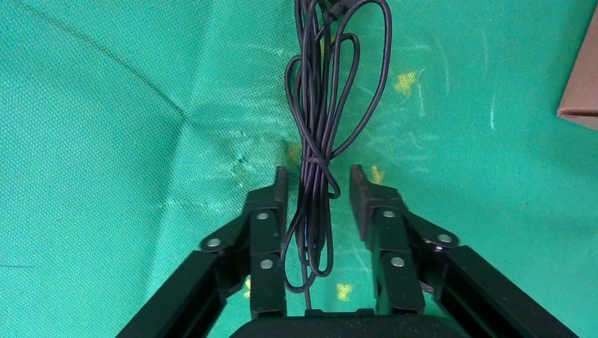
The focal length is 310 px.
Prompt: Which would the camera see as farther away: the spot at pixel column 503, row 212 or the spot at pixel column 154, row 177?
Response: The spot at pixel column 503, row 212

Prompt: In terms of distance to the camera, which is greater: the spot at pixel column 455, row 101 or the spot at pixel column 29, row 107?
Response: The spot at pixel column 455, row 101

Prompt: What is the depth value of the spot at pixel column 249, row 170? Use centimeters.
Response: Roughly 16.3 centimeters

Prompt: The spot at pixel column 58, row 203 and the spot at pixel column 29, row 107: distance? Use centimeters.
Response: Roughly 4.4 centimeters

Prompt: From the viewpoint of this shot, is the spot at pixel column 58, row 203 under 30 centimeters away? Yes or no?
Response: Yes

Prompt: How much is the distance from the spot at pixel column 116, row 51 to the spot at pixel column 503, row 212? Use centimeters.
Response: Roughly 26.0 centimeters

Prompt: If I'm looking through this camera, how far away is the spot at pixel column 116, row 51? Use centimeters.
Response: Roughly 13.4 centimeters

